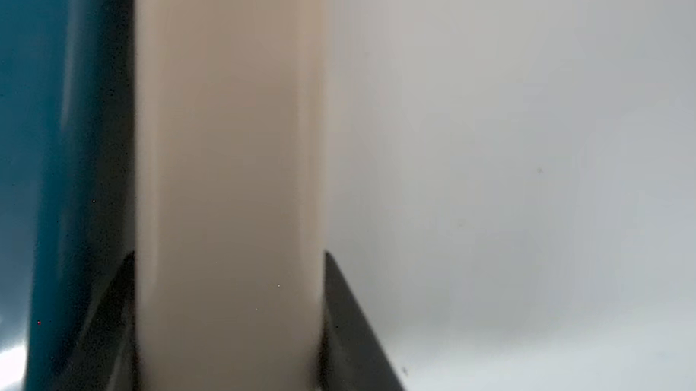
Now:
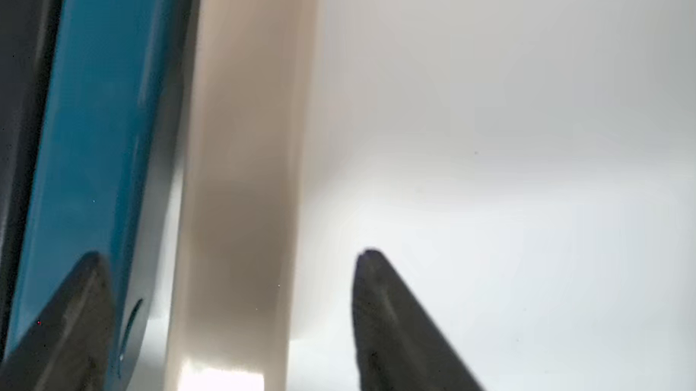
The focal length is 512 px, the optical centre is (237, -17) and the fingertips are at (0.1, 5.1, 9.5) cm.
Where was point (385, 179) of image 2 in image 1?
[409, 207]
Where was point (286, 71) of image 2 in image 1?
[278, 96]
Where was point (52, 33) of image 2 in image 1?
out of view
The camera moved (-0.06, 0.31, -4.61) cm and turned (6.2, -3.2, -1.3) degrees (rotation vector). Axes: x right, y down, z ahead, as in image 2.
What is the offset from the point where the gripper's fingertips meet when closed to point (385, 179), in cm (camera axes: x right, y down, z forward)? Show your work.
Same point in image 1: (409, 207)
Lens distortion: small
Corrected for the turn = (409, 207) rotated by (-6.2, 3.2, 1.3) degrees = (446, 287)
Parallax in y = 287 − 179 = 108 px
Pixels from centre = 287 − (-17) = 304 px
Depth = (focal length × move down − pixels from centre × move ahead) ÷ parallax = (512 × 0.31 − 304 × (-4.61)) ÷ 108 = (158.72 − (-1401.44)) ÷ 108 = 1560.16 ÷ 108 = 14.4 cm
Right of the camera ≈ 4.2 cm
Down from the camera ≈ 5.2 cm
From the fingertips = (right, down, depth) − fingertips = (4.2, 5.2, 14.4) − (0.1, 5.1, 9.5) = (4.1, 0.1, 4.9) cm
Would the fingertips close on that exact spot? no
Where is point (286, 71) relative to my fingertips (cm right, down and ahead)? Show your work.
Same point in image 1: (278, 96)
Lens distortion: small
Corrected for the turn = (278, 96) rotated by (-6.2, 3.2, 1.3) degrees = (305, 158)
Parallax in y = 158 − 71 = 87 px
Pixels from centre = 158 − (-17) = 175 px
Depth = (focal length × move down − pixels from centre × move ahead) ÷ parallax = (512 × 0.31 − 175 × (-4.61)) ÷ 87 = (158.72 − (-806.75)) ÷ 87 = 965.47 ÷ 87 = 11.1 cm
Right of the camera = (x − centre x) × depth ÷ focal length = (286 − 237) × 11.1 ÷ 512 = 1.1 cm
Down from the camera = (y − centre y) × depth ÷ focal length = (71 − (-17)) × 11.1 ÷ 512 = 1.9 cm
From the fingertips = (right, down, depth) − fingertips = (1.1, 1.9, 11.1) − (0.1, 5.1, 9.5) = (1.0, -3.2, 1.6) cm
Would the fingertips close on that exact spot? no
